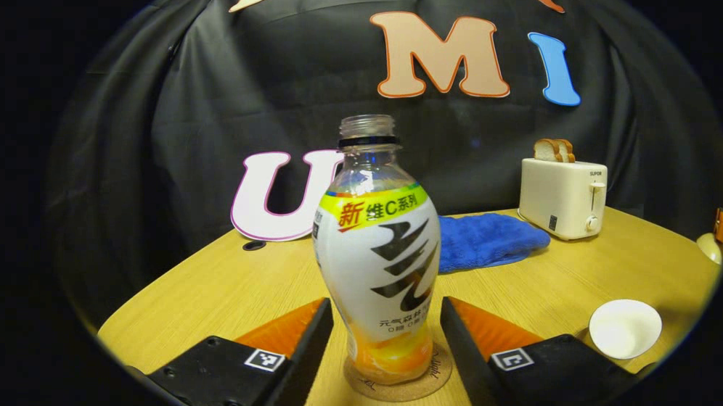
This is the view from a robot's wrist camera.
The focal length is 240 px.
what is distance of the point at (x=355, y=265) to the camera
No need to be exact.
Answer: Approx. 8 centimetres
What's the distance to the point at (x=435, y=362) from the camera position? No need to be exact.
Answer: Approx. 13 centimetres
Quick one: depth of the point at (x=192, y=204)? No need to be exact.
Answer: Approx. 56 centimetres
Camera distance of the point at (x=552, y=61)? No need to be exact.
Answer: Approx. 39 centimetres
